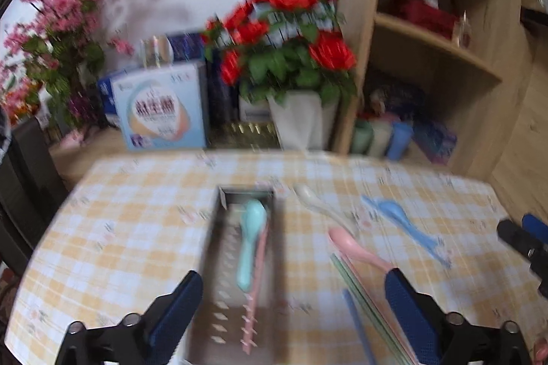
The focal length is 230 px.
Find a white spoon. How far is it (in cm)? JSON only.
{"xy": [307, 197], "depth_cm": 42.3}
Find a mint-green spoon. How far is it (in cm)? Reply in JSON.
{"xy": [253, 221], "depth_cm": 36.4}
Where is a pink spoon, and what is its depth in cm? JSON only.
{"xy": [339, 236], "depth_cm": 36.3}
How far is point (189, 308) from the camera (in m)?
0.088
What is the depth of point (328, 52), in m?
0.320
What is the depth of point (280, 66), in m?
0.323
